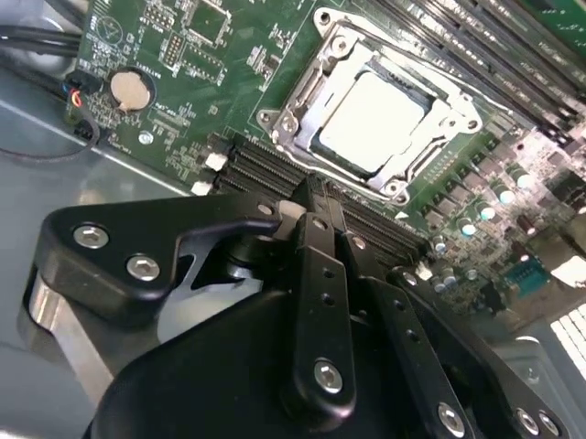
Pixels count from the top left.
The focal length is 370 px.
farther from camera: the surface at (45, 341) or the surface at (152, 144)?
the surface at (152, 144)

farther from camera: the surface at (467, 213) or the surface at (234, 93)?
the surface at (467, 213)

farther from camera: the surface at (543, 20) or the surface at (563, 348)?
the surface at (563, 348)

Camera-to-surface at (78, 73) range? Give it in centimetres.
about 18.0 centimeters

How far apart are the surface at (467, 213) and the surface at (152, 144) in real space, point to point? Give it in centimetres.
about 19.2 centimeters

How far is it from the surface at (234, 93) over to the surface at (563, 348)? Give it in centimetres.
about 23.6 centimeters

